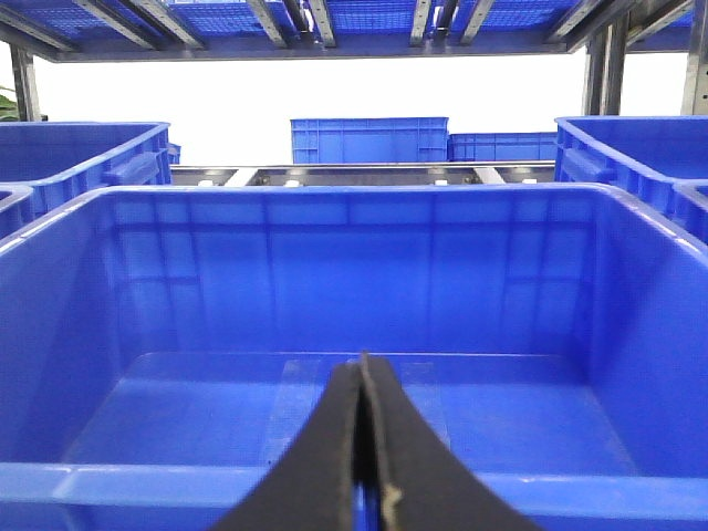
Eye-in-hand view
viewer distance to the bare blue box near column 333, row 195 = 17.6 inches
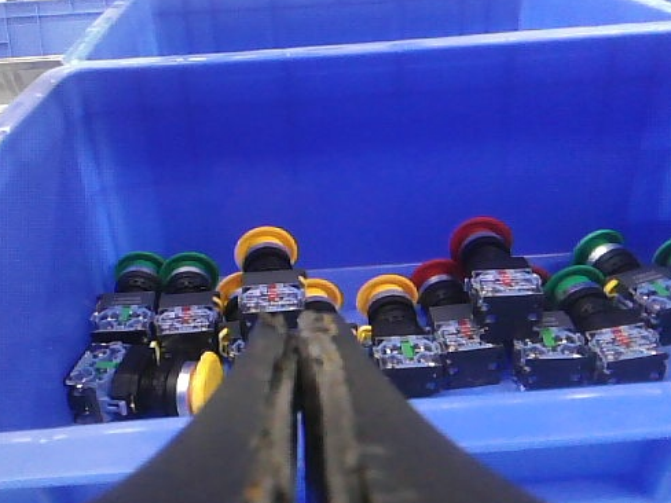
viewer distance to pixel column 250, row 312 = 13.9 inches
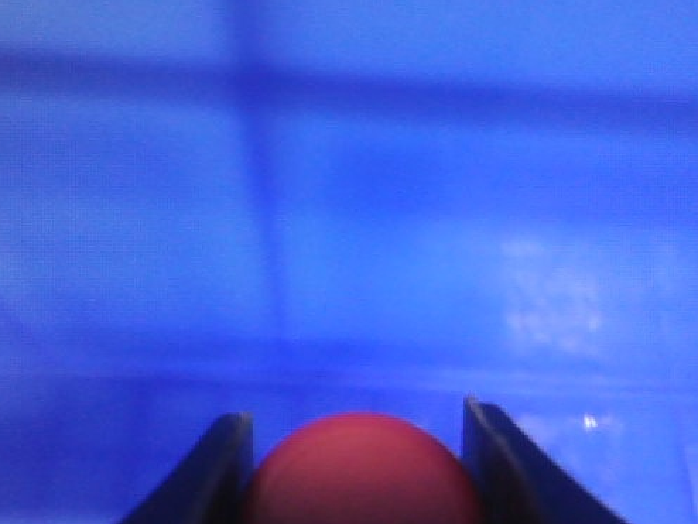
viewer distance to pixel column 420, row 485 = 4.0 inches
